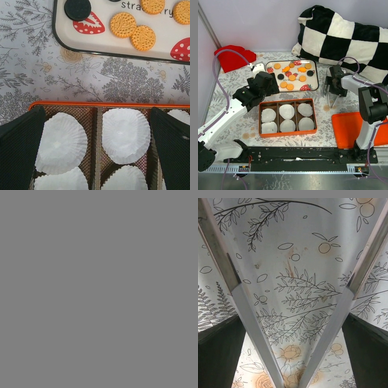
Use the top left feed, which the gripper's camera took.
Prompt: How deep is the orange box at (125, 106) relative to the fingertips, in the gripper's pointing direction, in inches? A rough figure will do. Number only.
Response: 4

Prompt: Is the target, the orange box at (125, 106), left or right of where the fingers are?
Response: right

